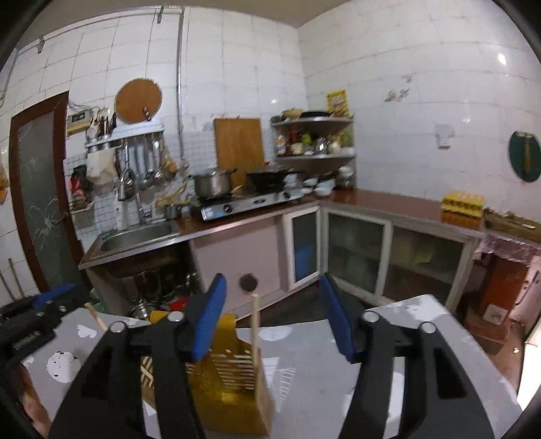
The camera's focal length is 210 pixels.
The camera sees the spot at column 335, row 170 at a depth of 1.8 metres.
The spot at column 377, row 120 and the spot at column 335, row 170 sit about 0.6 metres from each other.
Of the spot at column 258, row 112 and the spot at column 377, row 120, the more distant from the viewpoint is the spot at column 258, row 112.
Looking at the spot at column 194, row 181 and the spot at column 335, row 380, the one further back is the spot at column 194, row 181.
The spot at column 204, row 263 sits 1.1 metres from the camera.
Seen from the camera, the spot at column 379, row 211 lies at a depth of 1.1 metres.
